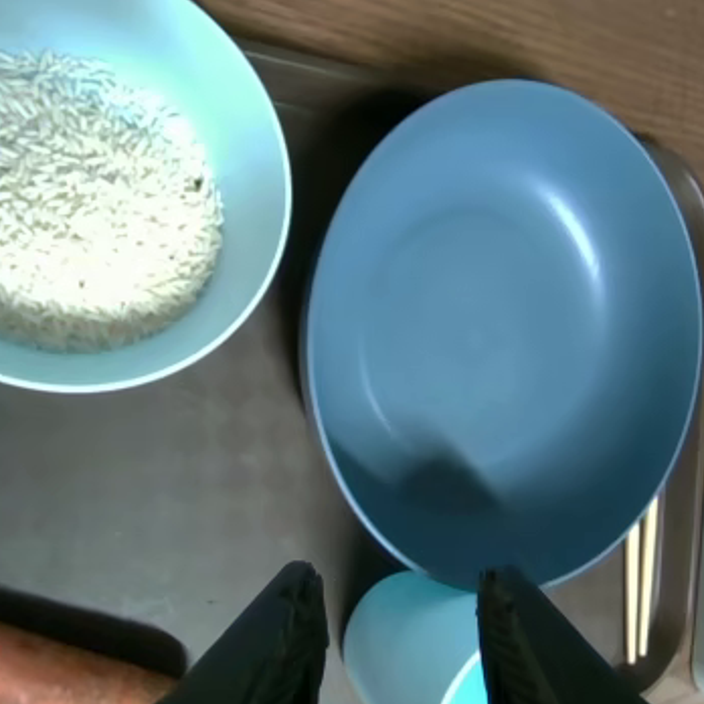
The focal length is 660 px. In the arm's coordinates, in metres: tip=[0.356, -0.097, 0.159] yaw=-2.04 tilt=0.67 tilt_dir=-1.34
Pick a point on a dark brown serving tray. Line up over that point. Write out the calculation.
Dark brown serving tray: pixel (128, 502)
Going straight down, the gripper lands at: (154, 438)
Gap right in the picture ≈ -0.009 m
Gap up in the picture ≈ -0.022 m
Picture right, in the arm's axes = (cos(yaw), sin(yaw)) = (cos(-2.04), sin(-2.04)) = (-0.452, -0.892)
Picture up, in the arm's axes = (-sin(yaw), cos(yaw)) = (0.892, -0.452)
Move = gap right · picture right + gap up · picture up = -0.009 · (-0.452, -0.892) + (-0.022) · (0.892, -0.452) = (-0.016, 0.018) m
New position = tip + move = (0.356, -0.097) + (-0.016, 0.018) = (0.340, -0.079) m
Length of the move = √((-0.016)² + 0.018²) = 0.024 m
Lined up already (within 0.02 m)? 0.024 ≥ 0.02, so no
